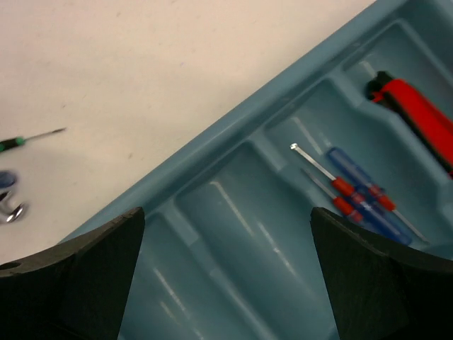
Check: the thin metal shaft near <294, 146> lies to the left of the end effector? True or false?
False.
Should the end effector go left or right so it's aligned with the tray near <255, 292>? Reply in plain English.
From what I can see, right.
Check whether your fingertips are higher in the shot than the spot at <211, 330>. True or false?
True.
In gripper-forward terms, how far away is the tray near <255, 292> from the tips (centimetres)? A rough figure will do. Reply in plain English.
The tray near <255, 292>: 3 cm.
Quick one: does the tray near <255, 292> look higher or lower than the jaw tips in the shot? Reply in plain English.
The tray near <255, 292> is lower in the shot.
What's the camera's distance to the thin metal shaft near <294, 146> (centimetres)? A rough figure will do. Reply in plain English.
The thin metal shaft near <294, 146> sits about 34 cm away.
